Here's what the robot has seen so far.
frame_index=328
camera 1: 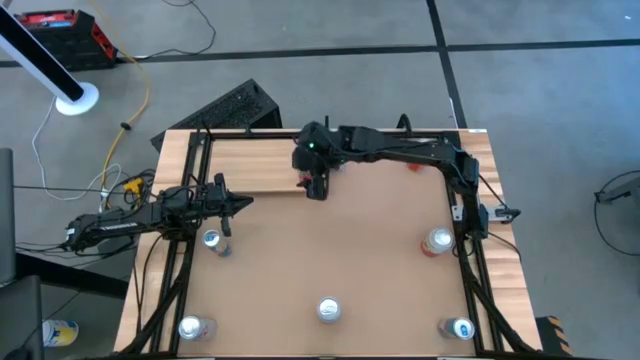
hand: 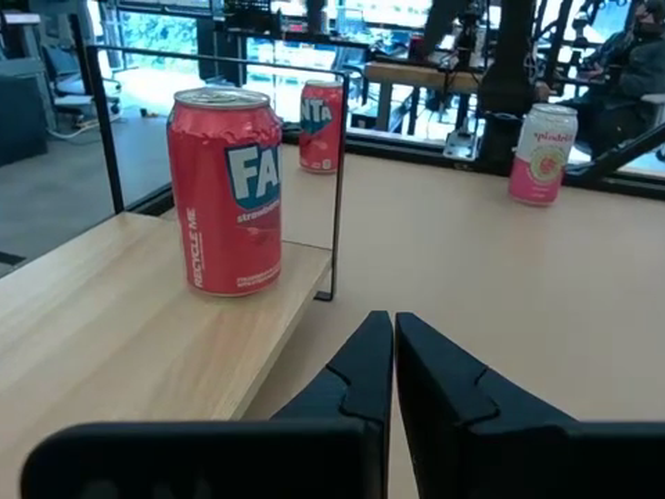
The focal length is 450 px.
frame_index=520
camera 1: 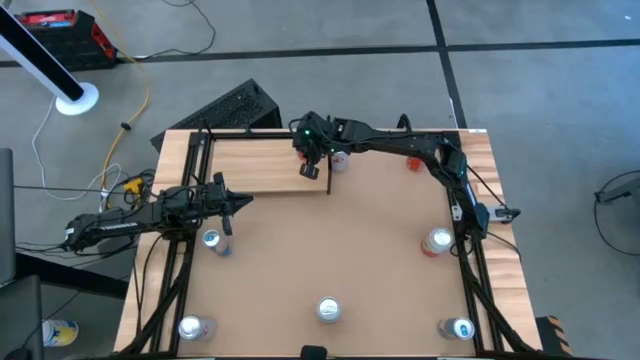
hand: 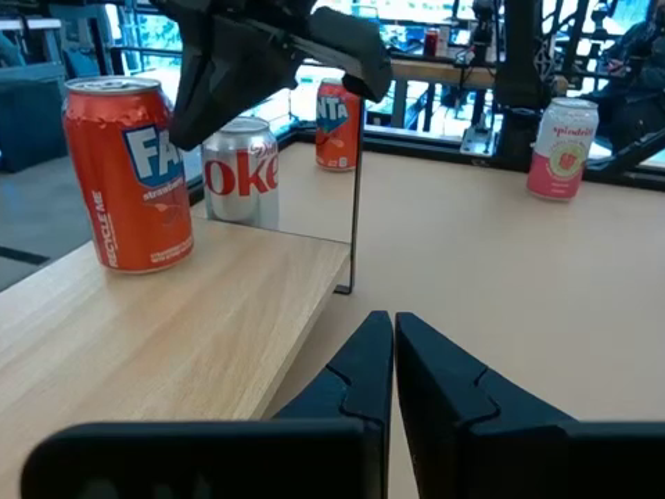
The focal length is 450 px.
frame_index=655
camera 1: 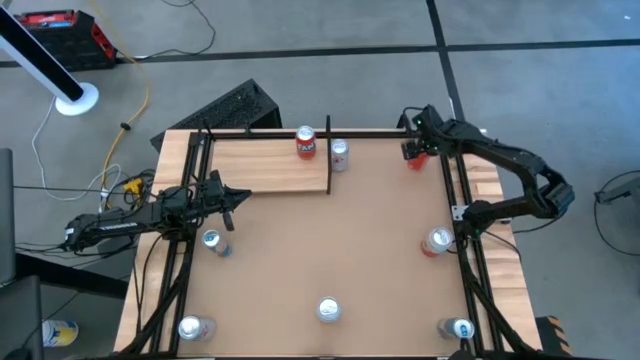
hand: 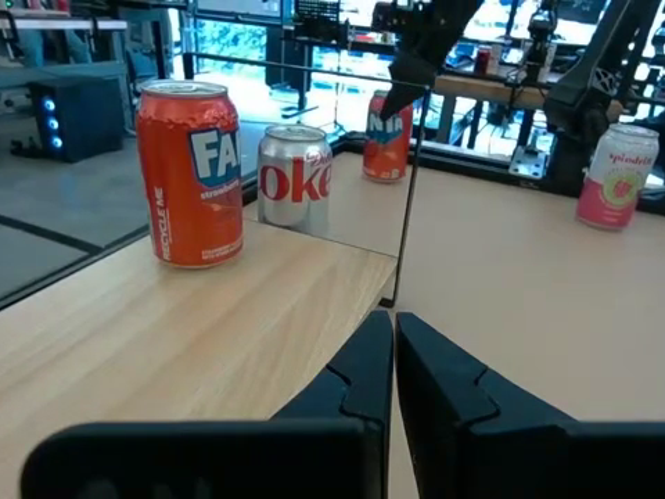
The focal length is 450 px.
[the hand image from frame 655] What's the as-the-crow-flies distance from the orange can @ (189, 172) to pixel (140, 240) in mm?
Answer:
105
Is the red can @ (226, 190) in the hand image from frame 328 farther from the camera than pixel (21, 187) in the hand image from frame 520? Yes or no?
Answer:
no
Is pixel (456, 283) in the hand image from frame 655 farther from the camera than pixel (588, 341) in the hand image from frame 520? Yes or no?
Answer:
yes
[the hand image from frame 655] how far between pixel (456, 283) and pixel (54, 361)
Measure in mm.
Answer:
340
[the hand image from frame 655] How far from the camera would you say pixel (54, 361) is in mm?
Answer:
239
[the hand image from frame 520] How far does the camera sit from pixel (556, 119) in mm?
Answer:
571
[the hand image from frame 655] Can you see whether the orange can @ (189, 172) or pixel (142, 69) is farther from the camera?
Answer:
pixel (142, 69)
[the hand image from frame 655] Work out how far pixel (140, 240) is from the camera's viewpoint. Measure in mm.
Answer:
368
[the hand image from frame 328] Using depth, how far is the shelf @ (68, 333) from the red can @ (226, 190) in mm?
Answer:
120
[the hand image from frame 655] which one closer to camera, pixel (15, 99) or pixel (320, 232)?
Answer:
pixel (320, 232)
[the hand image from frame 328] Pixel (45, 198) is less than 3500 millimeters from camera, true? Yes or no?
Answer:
yes
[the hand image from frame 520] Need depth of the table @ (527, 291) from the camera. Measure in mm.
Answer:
413
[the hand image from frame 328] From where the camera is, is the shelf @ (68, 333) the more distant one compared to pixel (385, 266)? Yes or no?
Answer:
no
